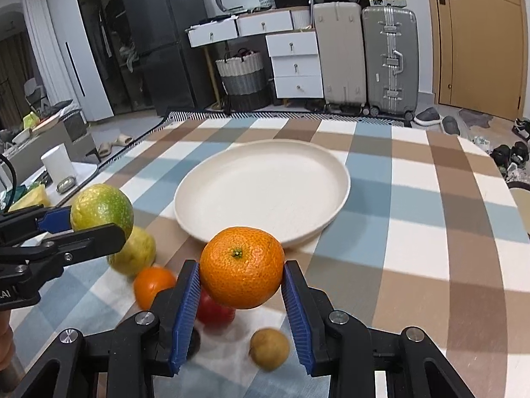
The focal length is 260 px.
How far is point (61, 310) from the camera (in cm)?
22.1
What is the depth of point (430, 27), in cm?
120.2
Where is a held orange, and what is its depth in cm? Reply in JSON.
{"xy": [241, 267], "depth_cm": 10.8}
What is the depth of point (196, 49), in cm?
189.6
